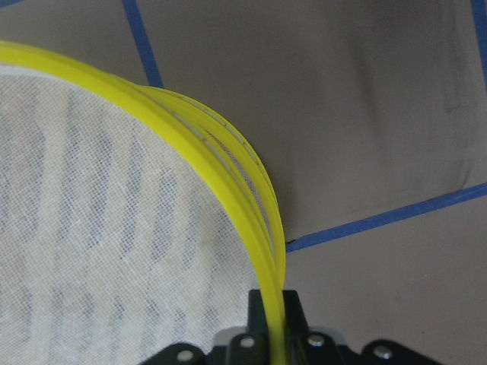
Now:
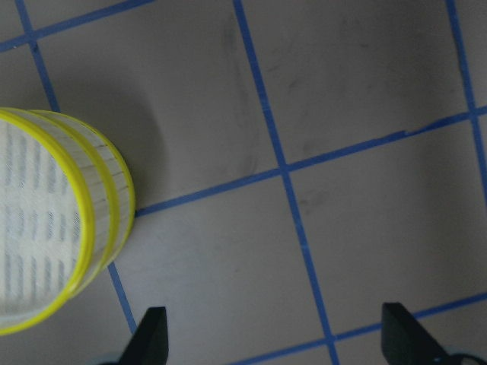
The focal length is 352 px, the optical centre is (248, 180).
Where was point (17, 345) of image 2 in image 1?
out of view
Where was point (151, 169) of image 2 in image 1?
[303, 182]
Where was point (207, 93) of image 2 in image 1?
[403, 58]
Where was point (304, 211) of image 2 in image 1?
out of view
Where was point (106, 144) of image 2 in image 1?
[245, 143]
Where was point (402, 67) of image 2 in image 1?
out of view
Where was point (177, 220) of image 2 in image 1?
[339, 260]
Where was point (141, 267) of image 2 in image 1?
hidden
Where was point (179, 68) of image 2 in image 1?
[360, 16]
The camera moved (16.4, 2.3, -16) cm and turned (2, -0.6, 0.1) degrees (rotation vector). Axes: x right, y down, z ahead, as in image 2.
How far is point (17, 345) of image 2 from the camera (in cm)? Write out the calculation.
Match in image 1: out of view, so can't triangulate
Depth: about 46.4 cm
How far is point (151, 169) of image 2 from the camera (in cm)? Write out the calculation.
Match in image 1: (303, 182)
Lens distortion: small
Corrected for the turn = (303, 182) rotated by (-2, 0.6, -0.1) degrees = (307, 194)
Disparity in x = 307 - 151 = 156 px
Pixels from centre = 307 - 248 = 59 px
Depth = (focal length * move right - pixels from centre * move ahead) / disparity = (352 * 16.4 - 59 * (-16)) / 156 = (5772.8 - (-944)) / 156 = 6716.8 / 156 = 43.1 cm
